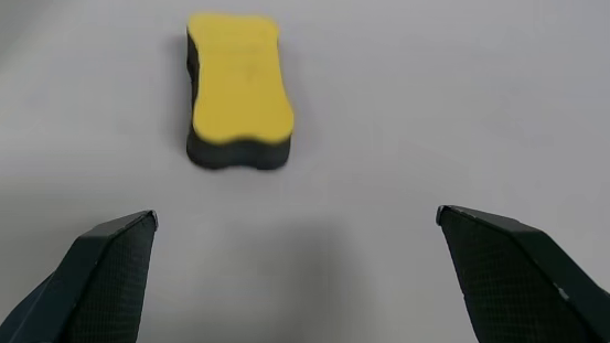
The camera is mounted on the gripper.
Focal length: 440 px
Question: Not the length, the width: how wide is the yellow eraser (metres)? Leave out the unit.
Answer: 0.031

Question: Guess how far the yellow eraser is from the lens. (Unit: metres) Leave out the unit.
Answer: 0.143

